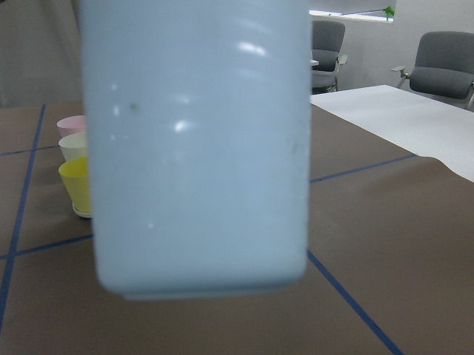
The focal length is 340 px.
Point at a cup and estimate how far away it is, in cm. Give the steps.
Location: (72, 170)
Edges: (72, 160), (77, 214)
Size in pixels = √((77 − 72)² + (214 − 160)²) = 54 px
Real size ≈ 9.3 cm
Distance = focal length × real size / size in pixels = 340 × 9.3 / 54 = 58.6 cm
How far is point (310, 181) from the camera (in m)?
0.678
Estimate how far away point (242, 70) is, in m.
0.099
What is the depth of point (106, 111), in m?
0.098
